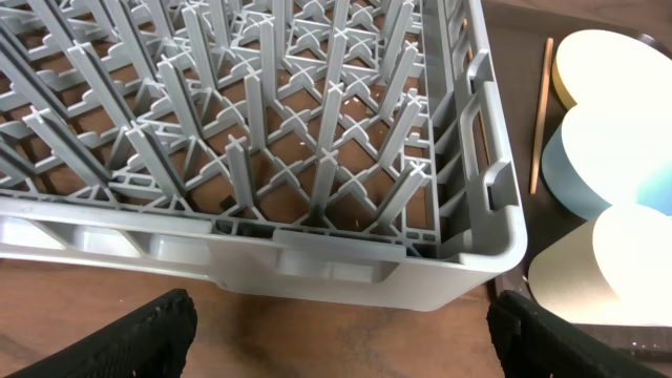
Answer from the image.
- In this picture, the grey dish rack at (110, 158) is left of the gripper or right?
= left
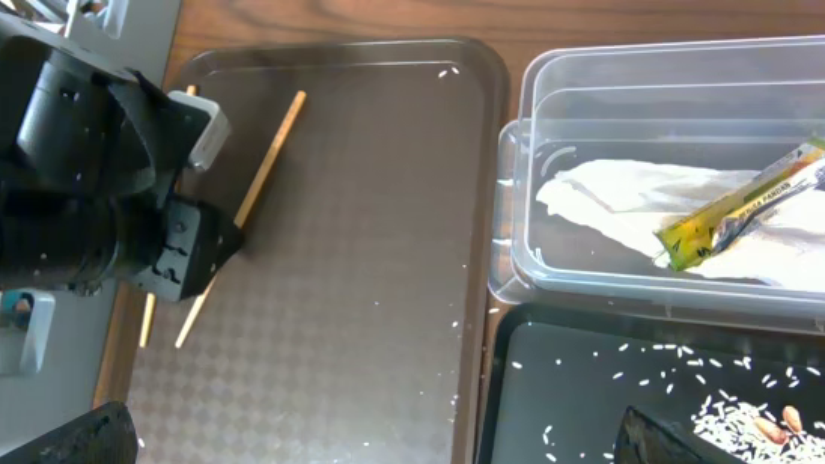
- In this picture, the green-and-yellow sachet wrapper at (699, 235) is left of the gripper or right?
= right
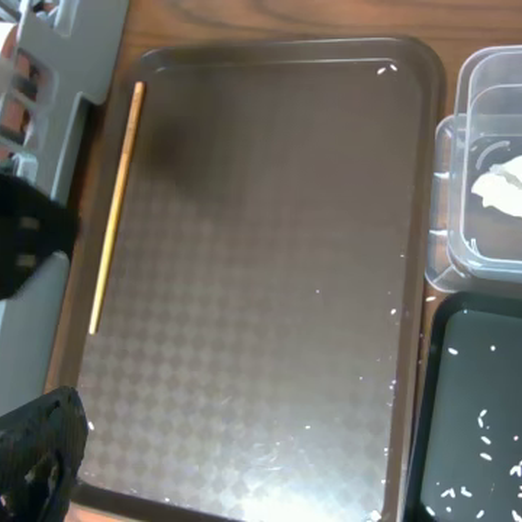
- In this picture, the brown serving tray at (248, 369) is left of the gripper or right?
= left
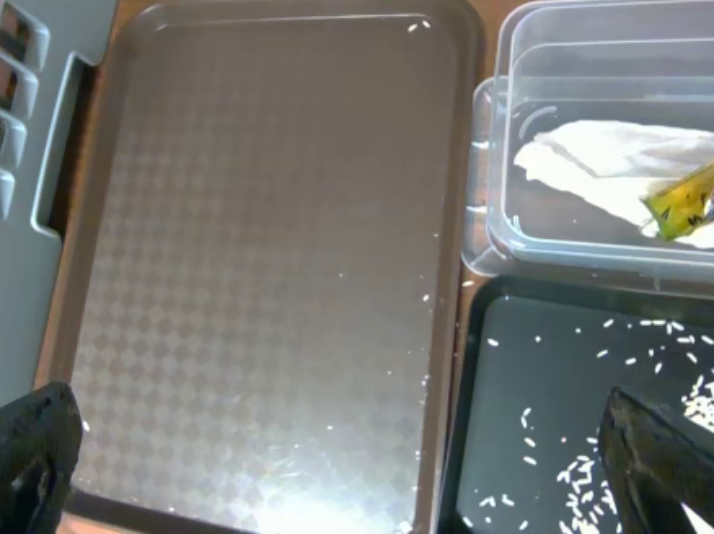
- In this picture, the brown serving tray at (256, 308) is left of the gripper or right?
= left
